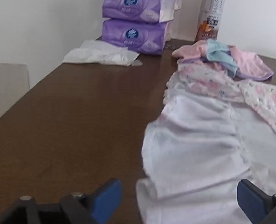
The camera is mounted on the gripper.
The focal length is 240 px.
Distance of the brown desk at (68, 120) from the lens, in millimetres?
275 millimetres

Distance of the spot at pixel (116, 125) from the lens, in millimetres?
273 millimetres

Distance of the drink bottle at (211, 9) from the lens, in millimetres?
586 millimetres

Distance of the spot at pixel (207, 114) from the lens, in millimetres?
274 millimetres

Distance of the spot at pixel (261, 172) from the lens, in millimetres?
201 millimetres

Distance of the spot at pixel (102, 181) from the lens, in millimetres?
198 millimetres

